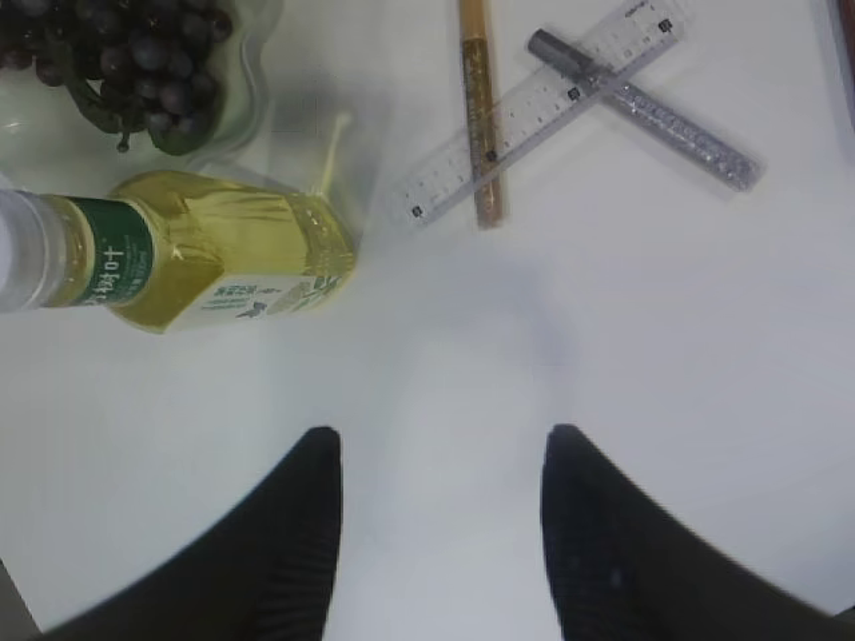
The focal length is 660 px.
Operator: What left-right and up-down translation of the end effector aligns it with the ruler at pixel (645,27), leaving depth alone (cm)? Format: JSON Positive means right and down.
Robot: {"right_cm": 9.9, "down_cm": -8.0}
Operator: how far forward along the gripper's pointing direction is the ruler at pixel (645,27) relative to the finger tips
(Unit: cm) Format: JSON
Robot: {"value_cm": 23.9}
